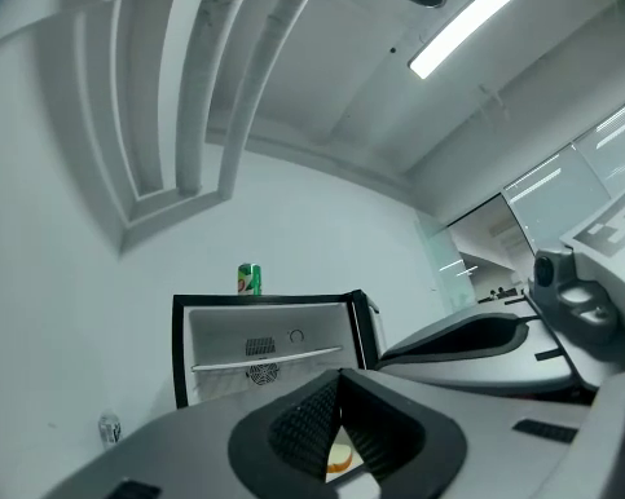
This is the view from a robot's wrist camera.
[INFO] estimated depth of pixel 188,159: 96.0 centimeters
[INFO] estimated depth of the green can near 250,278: 52.2 centimeters
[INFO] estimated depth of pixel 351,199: 185.6 centimeters
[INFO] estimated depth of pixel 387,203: 218.0 centimeters
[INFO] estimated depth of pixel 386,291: 142.6 centimeters
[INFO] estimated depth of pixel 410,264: 176.6 centimeters
